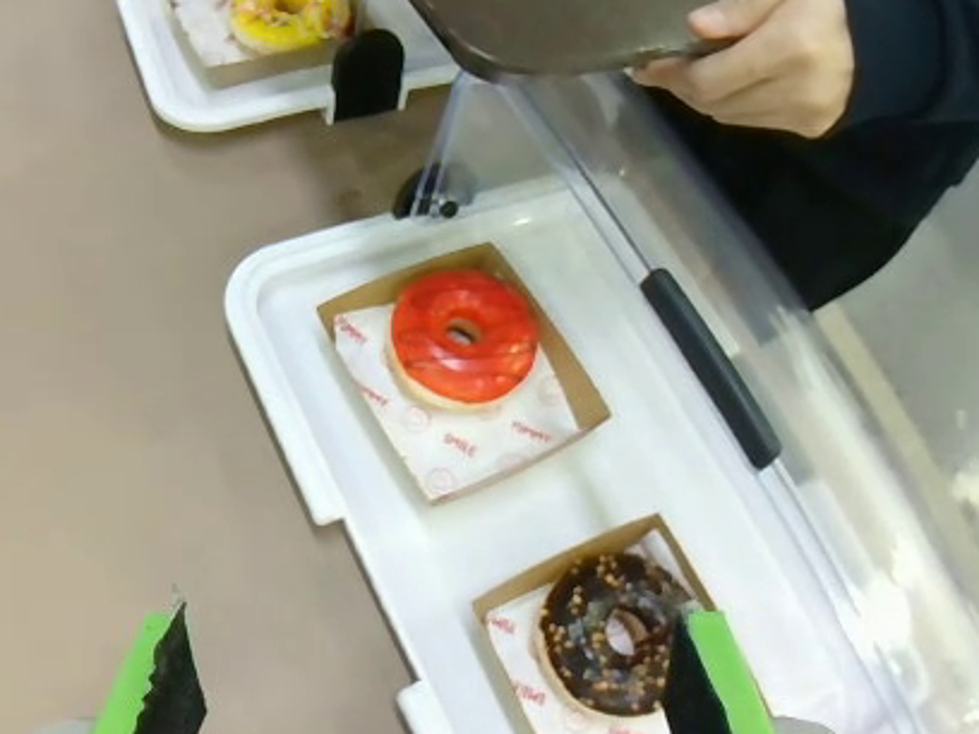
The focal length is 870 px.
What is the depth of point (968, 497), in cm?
163.5
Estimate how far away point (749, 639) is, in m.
0.486
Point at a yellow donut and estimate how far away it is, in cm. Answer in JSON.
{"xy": [281, 10], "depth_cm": 64.3}
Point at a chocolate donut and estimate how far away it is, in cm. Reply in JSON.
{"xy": [622, 588], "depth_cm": 45.6}
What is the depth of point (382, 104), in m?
0.624
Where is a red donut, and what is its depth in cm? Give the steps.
Pixel: (464, 329)
Opposite edges: (392, 338), (538, 338)
Apparent span = 538 − 392 = 146 px
Actual span ≈ 8.9 cm
Distance = focal length × actual span / apparent span = 870 × 8.9 / 146 = 53.0 cm
